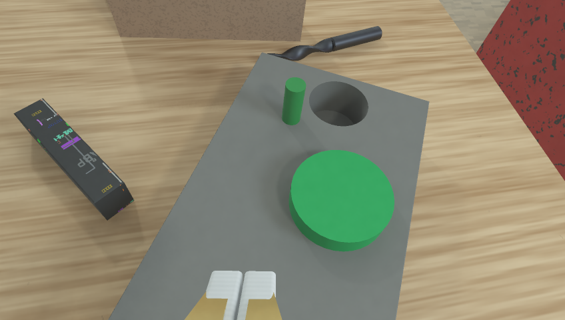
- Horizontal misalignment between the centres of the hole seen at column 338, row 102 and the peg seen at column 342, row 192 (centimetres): 7
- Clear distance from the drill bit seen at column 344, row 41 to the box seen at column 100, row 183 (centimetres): 15
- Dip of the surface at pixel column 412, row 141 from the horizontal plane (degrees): 0
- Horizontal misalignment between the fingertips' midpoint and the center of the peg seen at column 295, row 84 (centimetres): 12
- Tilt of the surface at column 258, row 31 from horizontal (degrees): 90
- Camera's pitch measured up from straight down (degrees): 34
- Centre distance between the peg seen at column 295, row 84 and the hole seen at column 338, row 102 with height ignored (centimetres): 3
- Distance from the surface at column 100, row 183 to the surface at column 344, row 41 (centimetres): 23
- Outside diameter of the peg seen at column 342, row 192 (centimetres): 5
